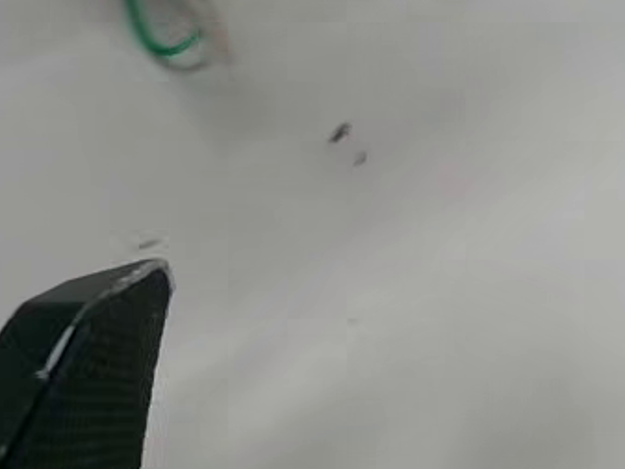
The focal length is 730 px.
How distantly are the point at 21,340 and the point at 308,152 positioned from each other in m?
0.138

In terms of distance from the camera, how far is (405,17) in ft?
0.728

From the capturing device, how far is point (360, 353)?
181 mm

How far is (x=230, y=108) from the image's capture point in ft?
0.670

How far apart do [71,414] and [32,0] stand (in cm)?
17.3

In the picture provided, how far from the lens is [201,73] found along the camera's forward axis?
207 millimetres

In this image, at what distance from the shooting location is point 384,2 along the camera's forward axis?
22.3cm

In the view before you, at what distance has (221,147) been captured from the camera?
20.0 centimetres

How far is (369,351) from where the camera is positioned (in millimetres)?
181

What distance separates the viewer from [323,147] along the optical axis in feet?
0.668

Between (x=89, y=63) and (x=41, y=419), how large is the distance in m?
0.159

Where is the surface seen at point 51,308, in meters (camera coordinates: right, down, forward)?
(-0.027, 0.008, 0.076)

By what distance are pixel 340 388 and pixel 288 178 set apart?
0.059 meters

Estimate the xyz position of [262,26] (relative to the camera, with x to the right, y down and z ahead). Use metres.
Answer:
(-0.014, -0.061, 0.214)

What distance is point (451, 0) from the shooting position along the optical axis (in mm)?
227

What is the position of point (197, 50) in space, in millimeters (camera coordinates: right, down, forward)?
(-33, -53, 209)
